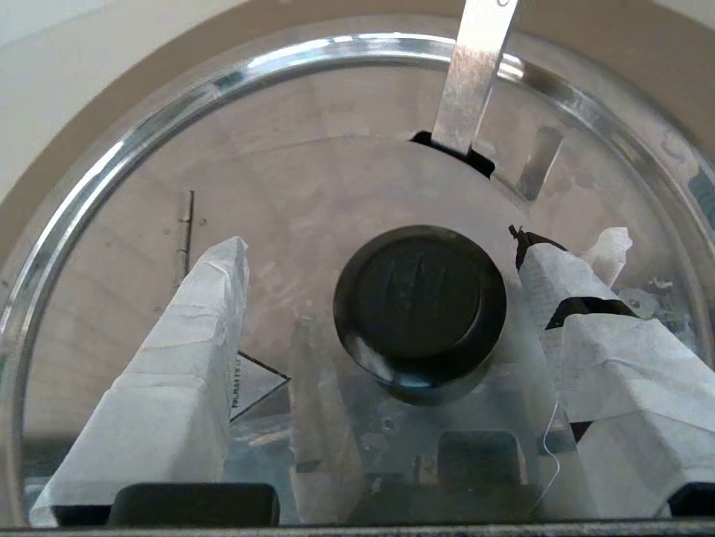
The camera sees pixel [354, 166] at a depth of 6.9 in.
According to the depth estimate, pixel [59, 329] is 7.0 in from the camera.
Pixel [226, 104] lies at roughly 7.8 in from the camera.
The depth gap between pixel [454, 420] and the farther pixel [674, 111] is 1.0 in.
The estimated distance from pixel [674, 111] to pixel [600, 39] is 1.5 in.
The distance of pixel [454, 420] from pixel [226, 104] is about 6.0 in.
